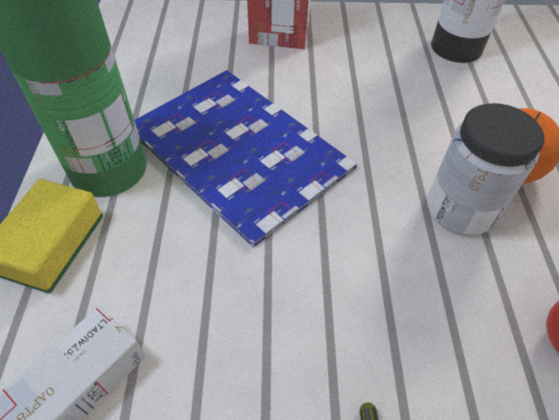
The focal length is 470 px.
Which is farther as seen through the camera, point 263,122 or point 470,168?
point 263,122

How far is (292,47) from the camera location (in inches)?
27.09

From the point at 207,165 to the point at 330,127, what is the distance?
0.543 ft

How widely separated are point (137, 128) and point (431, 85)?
397 millimetres

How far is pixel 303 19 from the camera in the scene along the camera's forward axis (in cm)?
65.1

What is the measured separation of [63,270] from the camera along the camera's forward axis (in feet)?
1.495

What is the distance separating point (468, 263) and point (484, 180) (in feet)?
0.315

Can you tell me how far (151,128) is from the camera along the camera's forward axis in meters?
0.571

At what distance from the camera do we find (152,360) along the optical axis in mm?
409

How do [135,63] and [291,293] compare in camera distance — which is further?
[135,63]

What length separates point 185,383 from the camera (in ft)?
1.307

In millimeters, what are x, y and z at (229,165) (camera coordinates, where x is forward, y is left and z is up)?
(536, 57, 51)

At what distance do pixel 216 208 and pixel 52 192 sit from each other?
0.164 m

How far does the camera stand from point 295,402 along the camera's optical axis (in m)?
0.390

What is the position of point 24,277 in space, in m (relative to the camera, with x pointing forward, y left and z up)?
(0.430, 0.235, -0.062)

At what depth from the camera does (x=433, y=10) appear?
0.758 meters
